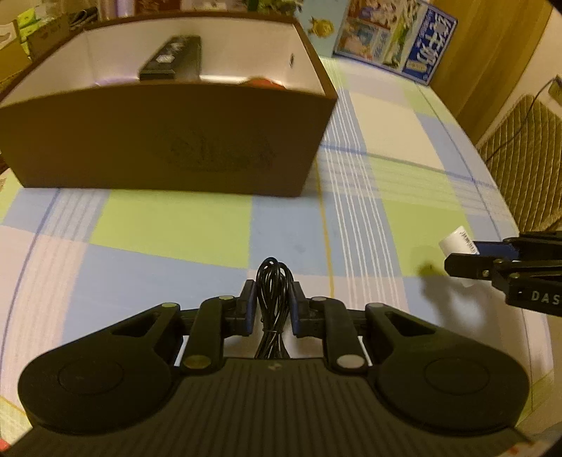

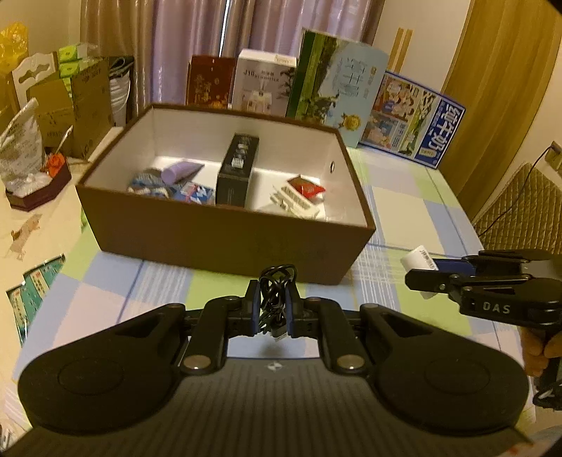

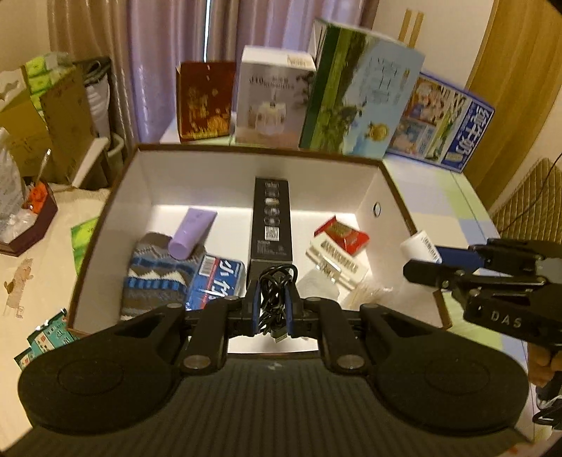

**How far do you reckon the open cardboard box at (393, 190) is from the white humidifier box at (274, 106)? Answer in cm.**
around 27.6 centimeters

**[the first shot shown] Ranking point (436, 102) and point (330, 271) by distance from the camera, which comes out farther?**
point (436, 102)

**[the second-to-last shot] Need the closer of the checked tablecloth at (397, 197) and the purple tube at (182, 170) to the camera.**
the purple tube

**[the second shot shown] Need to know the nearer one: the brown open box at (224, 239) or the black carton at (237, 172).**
the brown open box

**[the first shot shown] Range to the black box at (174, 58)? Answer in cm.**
around 24.5 centimeters

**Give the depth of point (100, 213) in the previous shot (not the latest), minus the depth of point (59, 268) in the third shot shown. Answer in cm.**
-28.7 centimeters

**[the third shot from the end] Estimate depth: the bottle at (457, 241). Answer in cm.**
around 16.9 centimeters

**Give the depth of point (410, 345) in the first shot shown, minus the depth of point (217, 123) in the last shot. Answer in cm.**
-43.3 centimeters

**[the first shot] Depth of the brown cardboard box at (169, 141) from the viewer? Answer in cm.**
around 18.9 centimeters

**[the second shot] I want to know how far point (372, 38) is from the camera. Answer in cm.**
around 114.0 centimeters

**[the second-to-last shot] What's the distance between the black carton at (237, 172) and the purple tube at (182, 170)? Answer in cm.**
around 11.3 centimeters

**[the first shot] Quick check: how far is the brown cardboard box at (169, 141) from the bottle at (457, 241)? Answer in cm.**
around 24.1 centimeters

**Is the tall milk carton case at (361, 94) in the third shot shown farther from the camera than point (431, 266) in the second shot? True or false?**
true

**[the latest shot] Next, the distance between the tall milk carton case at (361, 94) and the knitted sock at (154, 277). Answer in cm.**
around 46.4 centimeters

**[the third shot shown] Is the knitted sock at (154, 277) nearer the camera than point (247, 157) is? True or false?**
true

